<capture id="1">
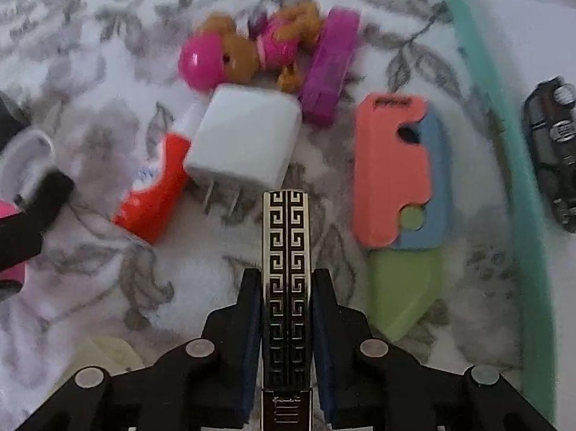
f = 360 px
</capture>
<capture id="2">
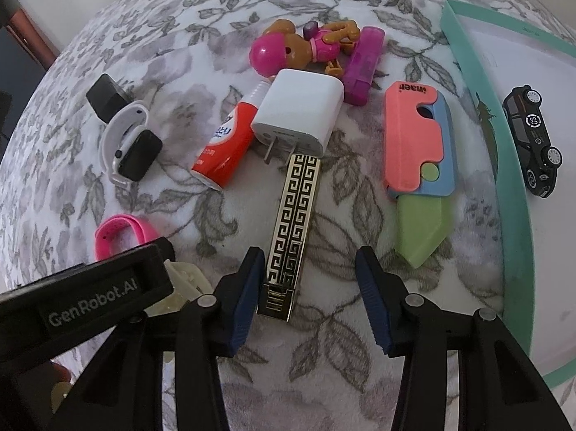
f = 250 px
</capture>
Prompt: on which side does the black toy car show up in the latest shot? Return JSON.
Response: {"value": "right"}

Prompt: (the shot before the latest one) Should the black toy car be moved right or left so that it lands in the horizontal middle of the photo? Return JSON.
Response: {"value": "left"}

